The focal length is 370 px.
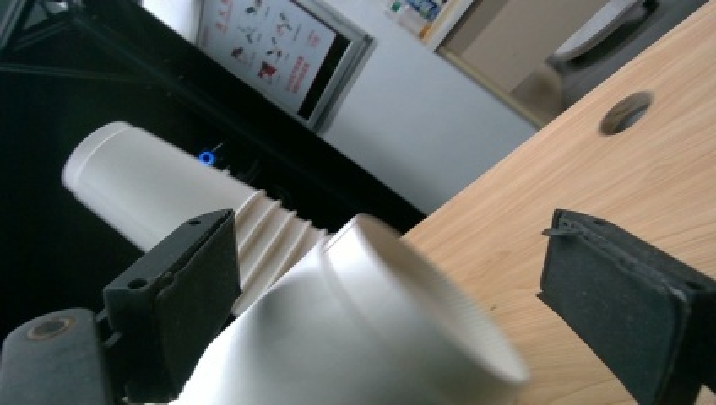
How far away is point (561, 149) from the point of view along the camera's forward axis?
40.5cm

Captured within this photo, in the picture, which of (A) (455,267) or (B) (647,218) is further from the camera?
(A) (455,267)

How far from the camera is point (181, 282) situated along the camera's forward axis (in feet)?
0.220

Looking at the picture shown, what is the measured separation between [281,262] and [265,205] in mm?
43

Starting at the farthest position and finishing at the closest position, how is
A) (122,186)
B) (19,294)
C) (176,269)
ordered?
(19,294) > (122,186) > (176,269)

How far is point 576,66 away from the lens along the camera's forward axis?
5.840 ft

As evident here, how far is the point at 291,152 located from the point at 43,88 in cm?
110.7

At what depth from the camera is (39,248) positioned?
142.2 cm

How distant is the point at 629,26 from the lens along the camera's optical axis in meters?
1.576

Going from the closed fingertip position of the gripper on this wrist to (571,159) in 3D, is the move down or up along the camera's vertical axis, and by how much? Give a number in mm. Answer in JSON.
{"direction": "up", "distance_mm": 51}

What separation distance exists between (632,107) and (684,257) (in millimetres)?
181

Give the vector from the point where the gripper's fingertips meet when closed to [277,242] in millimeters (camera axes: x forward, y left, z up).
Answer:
(130, 61, -20)

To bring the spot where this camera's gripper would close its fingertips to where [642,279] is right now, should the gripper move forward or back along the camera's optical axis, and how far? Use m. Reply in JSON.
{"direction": "back", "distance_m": 0.048}

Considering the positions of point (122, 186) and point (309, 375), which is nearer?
point (309, 375)

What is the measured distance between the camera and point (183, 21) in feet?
5.759

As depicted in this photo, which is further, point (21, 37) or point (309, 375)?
point (21, 37)

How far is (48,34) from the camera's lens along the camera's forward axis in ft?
5.249

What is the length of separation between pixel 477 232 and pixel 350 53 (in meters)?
1.303

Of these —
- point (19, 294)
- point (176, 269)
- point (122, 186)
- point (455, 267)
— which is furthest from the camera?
point (19, 294)

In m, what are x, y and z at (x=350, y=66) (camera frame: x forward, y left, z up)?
(1.616, 0.030, 0.598)

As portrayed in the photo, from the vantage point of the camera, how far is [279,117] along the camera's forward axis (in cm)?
172.6

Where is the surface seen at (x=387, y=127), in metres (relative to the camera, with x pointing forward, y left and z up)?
(1.772, -0.146, 0.361)

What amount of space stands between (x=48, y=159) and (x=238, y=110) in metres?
0.809

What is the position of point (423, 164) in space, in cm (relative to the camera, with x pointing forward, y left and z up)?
(186.0, -33.3, 19.0)

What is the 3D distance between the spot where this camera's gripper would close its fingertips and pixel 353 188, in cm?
160.1

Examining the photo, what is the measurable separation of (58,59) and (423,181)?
1.783 meters

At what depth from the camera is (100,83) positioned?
169.9cm
